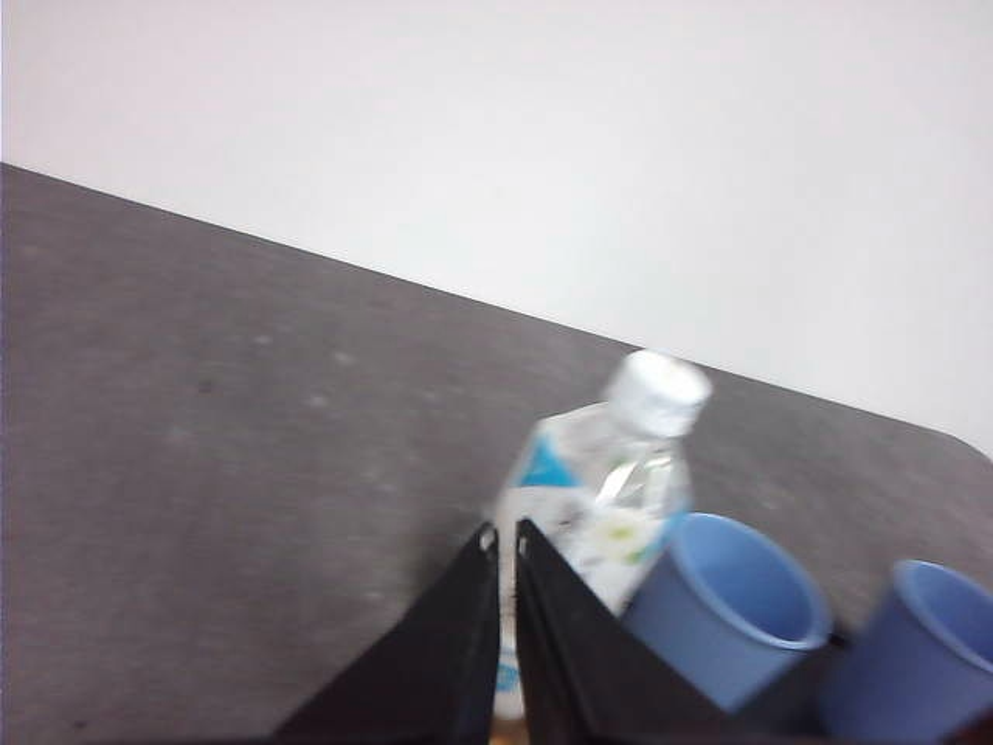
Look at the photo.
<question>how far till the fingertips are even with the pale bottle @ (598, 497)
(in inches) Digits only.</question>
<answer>4.5</answer>
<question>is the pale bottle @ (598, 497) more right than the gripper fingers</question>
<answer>Yep</answer>
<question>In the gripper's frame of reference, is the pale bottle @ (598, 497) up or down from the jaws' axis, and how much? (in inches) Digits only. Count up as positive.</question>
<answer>-2.3</answer>
